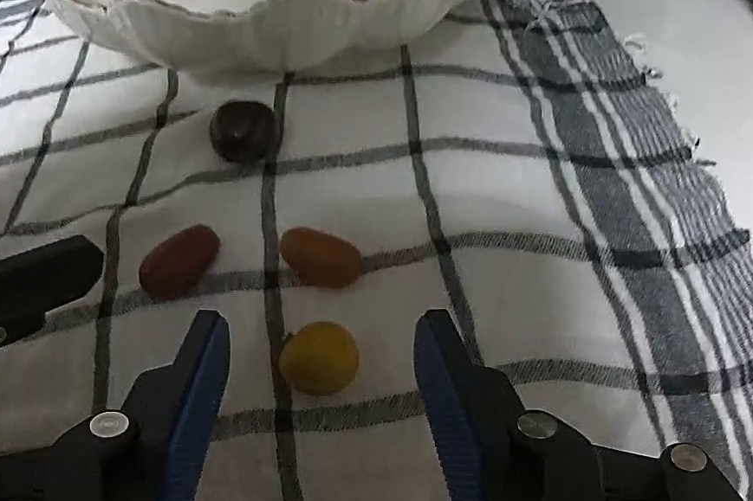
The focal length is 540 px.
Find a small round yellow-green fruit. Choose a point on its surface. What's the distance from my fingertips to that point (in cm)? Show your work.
Where the fingertips would meet: pixel (326, 326), depth ≈ 12.9 cm
Small round yellow-green fruit: pixel (321, 359), depth ≈ 14.7 cm
Forward = object depth − fingertip depth = 14.7 − 12.9 = 1.8 cm
Right of the fingertips ≈ -0.1 cm
Down from the fingertips ≈ 1.5 cm
Straight-line distance = √(forward² + right² + down²) = √(1.8² + (-0.1)² + 1.5²) = 2.3 cm
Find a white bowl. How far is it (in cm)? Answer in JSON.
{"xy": [262, 3], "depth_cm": 18.3}
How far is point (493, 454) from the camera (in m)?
0.071
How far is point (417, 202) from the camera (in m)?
0.204
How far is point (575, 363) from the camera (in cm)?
15.4
